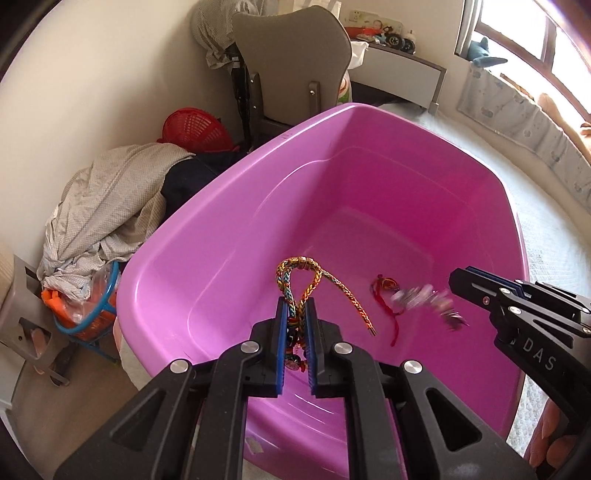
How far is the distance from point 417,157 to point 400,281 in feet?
0.602

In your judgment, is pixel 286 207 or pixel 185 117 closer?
pixel 286 207

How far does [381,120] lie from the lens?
0.259 m

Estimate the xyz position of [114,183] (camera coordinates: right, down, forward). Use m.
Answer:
(-0.586, -0.206, 0.536)

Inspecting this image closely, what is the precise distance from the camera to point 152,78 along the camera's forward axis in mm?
625

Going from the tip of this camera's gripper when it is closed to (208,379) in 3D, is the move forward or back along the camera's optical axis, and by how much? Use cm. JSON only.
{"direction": "back", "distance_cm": 6.5}

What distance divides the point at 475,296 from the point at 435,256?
260mm

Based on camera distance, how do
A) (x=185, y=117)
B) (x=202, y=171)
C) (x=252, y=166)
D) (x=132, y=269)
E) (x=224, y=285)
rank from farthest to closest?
(x=185, y=117) → (x=202, y=171) → (x=224, y=285) → (x=252, y=166) → (x=132, y=269)

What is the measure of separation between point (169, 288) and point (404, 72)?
975 mm

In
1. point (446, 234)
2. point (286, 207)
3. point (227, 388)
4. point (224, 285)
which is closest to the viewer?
point (227, 388)

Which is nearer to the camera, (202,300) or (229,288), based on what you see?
(202,300)

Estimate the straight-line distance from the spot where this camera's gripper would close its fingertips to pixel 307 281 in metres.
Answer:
0.174

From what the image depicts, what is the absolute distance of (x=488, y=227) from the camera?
0.678 feet

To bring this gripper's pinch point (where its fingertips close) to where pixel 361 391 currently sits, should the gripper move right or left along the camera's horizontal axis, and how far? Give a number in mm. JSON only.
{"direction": "right", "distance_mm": 19}

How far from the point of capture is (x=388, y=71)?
0.633 meters

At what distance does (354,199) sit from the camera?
370 millimetres

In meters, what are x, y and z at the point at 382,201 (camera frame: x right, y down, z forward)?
(0.141, -0.075, 0.344)

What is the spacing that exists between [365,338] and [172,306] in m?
0.230

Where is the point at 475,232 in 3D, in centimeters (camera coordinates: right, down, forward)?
(24.2, -2.0, 23.6)

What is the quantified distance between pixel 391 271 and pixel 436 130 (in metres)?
0.759

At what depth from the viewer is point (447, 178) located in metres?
0.256

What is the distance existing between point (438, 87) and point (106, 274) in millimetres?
1301

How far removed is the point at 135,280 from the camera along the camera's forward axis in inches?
3.80

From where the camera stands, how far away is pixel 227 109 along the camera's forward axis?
106.7cm

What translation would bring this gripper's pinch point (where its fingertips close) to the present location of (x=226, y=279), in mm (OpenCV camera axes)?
(-59, -8, 56)

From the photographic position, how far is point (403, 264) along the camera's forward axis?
332mm

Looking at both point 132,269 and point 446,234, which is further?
point 446,234
